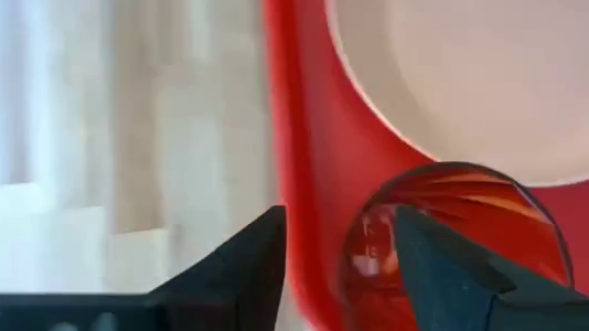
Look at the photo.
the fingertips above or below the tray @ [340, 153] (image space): below
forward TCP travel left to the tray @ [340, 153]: 14.1cm
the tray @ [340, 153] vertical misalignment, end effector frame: 2.6cm down
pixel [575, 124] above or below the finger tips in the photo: above
